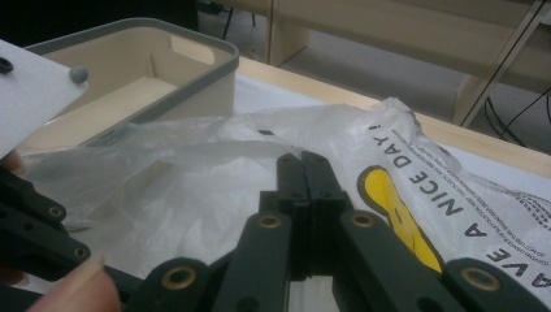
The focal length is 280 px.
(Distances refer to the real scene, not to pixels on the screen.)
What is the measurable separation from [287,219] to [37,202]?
0.335 feet

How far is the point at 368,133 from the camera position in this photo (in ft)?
0.995

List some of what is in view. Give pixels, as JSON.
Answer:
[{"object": "basket", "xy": [195, 48]}]

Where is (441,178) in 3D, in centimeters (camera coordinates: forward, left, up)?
(26.4, -15.6, -2.1)

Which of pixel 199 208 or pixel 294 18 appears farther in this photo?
pixel 294 18

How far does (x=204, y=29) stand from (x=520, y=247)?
252.3 centimetres

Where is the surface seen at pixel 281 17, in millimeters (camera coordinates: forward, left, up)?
(1732, -39, 853)

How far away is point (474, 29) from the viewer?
128.8cm

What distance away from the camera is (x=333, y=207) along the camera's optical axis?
0.269 feet

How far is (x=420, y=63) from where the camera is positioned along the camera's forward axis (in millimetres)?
2285

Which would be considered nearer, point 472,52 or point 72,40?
point 72,40

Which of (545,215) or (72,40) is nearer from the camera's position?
(545,215)

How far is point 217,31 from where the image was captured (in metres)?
2.330

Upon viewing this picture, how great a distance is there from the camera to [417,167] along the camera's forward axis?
10.90 inches

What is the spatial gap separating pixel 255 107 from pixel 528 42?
56.35 inches

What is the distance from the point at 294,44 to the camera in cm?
210.7

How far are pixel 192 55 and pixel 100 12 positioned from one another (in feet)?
1.679

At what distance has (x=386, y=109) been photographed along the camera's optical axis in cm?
31.7
